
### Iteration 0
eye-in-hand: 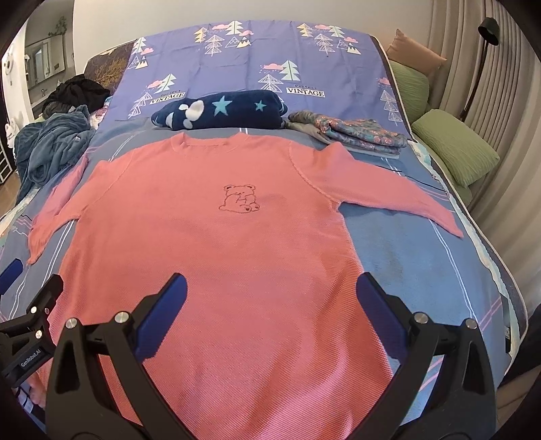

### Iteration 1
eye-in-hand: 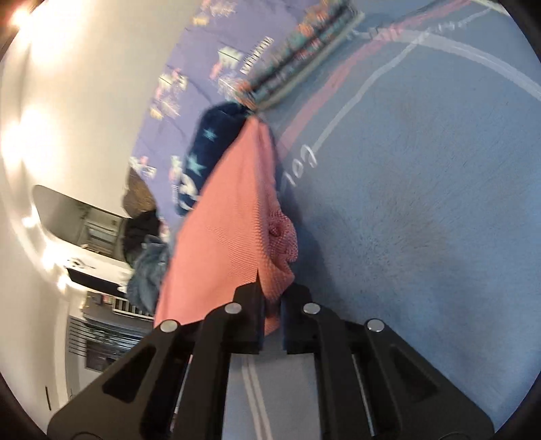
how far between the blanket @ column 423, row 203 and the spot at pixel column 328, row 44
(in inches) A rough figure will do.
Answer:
9
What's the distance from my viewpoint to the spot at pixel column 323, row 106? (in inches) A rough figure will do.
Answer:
7
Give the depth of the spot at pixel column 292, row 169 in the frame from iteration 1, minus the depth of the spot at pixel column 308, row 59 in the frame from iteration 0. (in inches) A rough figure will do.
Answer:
-24
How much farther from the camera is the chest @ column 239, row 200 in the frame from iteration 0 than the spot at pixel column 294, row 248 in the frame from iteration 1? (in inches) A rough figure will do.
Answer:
5
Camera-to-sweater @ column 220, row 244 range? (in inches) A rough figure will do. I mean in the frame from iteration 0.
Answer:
8
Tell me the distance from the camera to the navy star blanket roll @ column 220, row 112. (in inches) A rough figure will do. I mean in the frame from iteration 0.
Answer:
18
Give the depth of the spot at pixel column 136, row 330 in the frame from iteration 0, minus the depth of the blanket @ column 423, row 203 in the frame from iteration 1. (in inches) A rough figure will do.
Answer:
-1
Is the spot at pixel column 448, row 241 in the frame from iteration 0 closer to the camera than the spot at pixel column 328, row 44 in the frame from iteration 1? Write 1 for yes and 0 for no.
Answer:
0
